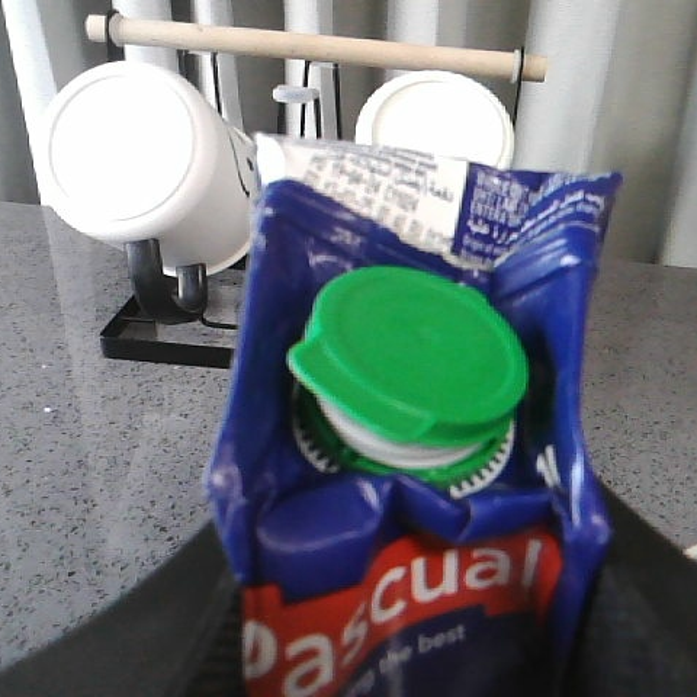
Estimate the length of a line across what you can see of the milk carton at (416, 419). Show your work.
Actual size ≈ 4.5 cm
Opposite edges: (225, 415), (581, 424)
Size in the image = sqrt((581 - 225)^2 + (424 - 415)^2) = 356 px
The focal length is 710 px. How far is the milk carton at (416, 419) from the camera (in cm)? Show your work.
Depth = focal length * actual size / size in the image = 710 * 4.5 / 356 = 9.0 cm
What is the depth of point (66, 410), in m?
0.371
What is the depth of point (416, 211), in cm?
12.0
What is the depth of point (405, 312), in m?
0.099
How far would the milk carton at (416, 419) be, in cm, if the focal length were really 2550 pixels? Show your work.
Depth = focal length * actual size / size in the image = 2550 * 4.5 / 356 = 32.2 cm
